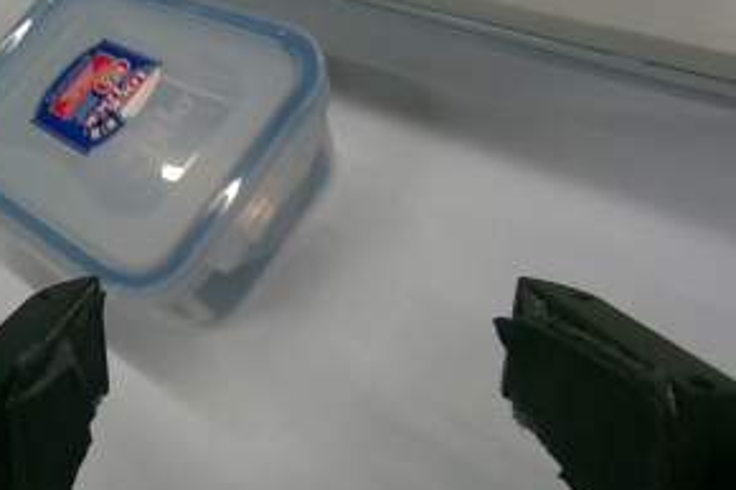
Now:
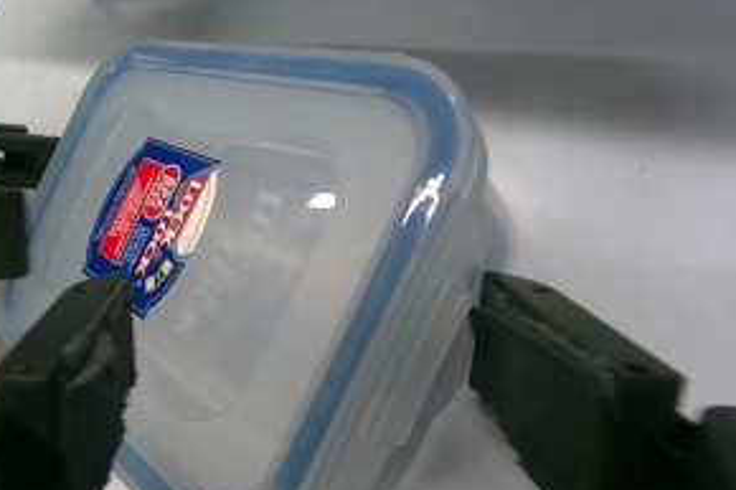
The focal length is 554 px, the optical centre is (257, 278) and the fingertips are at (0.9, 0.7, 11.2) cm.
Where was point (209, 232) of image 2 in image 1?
[149, 105]
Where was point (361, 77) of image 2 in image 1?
[268, 32]
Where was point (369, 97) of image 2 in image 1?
[270, 45]
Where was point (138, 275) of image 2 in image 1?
[84, 127]
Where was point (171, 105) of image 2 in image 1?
[125, 20]
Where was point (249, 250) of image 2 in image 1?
[178, 119]
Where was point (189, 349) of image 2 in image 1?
[123, 176]
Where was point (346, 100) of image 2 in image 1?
[255, 45]
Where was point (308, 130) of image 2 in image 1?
[227, 57]
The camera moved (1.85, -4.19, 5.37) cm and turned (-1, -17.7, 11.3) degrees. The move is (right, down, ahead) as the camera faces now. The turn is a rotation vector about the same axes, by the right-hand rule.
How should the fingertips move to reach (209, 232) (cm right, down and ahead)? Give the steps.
Same point in image 1: (149, 105)
Lens distortion: small
Without the rotation = (149, 105) rotated by (1, 17.7, -11.3) degrees = (288, 106)
Disparity in y = 106 - 232 = -126 px
Pixels from centre = 106 - 278 = -172 px
Depth = (focal length × move down - pixels from centre × move ahead) / disparity = (554 × (-4.19) - (-172) × 5.37) / (-126) = (-2321.26 - (-923.64)) / (-126) = -1397.62 / (-126) = 11.1 cm
Right of the camera = (x - centre x) × depth / focal length = (209 - 257) × 11.1 / 554 = -1.0 cm
Down from the camera = (y - centre y) × depth / focal length = (232 - 278) × 11.1 / 554 = -0.9 cm
From the fingertips = (right, down, depth) - fingertips = (-1.0, -0.9, 11.1) - (0.9, 0.7, 11.2) = (-1.9, -1.6, -0.1) cm
Would closing now pinch that exact spot? maybe
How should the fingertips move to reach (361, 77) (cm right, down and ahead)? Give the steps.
Same point in image 1: (268, 32)
Lens distortion: small
Without the rotation = (268, 32) rotated by (1, 17.7, -11.3) degrees = (392, -5)
Disparity in y = -5 - 77 = -82 px
Pixels from centre = -5 - 278 = -283 px
Depth = (focal length × move down - pixels from centre × move ahead) / disparity = (554 × (-4.19) - (-283) × 5.37) / (-82) = (-2321.26 - (-1519.71)) / (-82) = -801.55 / (-82) = 9.8 cm
Right of the camera = (x - centre x) × depth / focal length = (361 - 257) × 9.8 / 554 = 1.8 cm
Down from the camera = (y - centre y) × depth / focal length = (77 - 278) × 9.8 / 554 = -3.6 cm
From the fingertips = (right, down, depth) - fingertips = (1.8, -3.6, 9.8) - (0.9, 0.7, 11.2) = (0.9, -4.3, -1.4) cm
Would closing now pinch that exact spot? no
